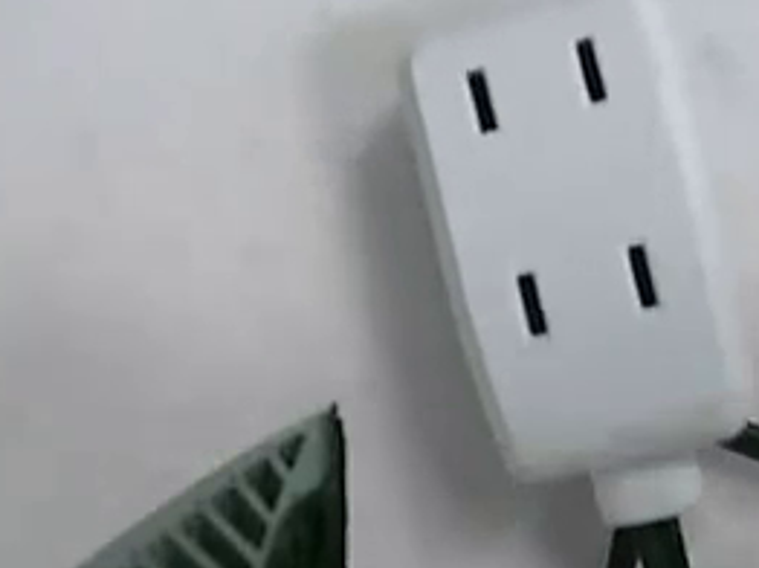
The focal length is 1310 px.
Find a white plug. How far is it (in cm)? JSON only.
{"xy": [548, 114], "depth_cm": 14.1}
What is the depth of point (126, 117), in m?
0.163
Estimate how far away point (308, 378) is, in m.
0.163
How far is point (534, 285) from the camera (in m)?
0.141
